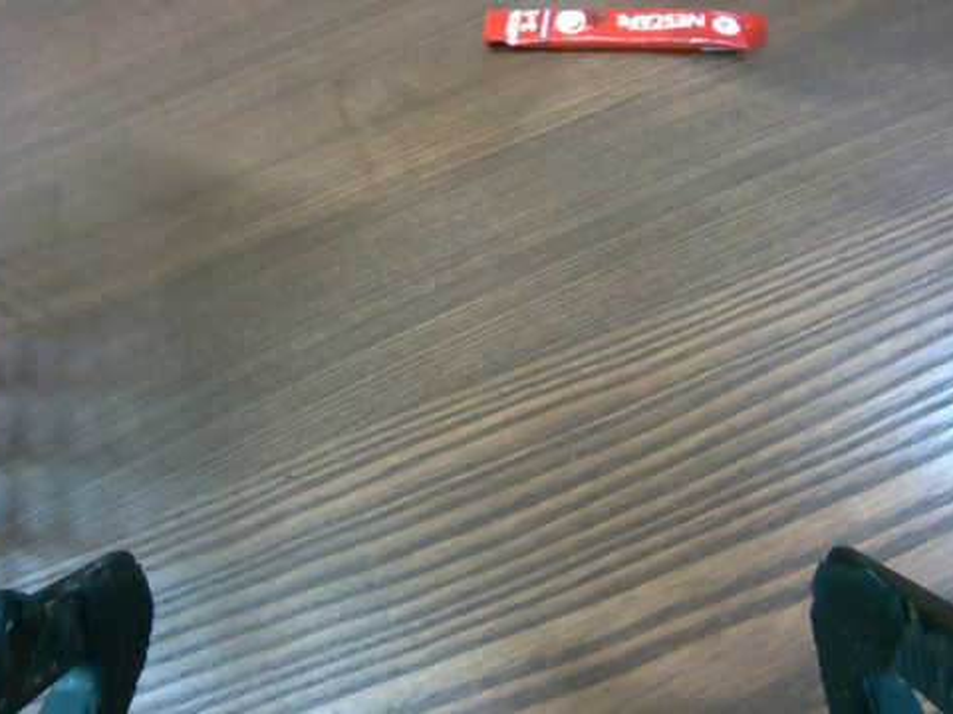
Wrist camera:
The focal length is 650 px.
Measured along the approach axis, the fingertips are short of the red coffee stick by 32.4 cm.
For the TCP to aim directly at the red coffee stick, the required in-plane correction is 10.2 cm to the right and 8.0 cm up.
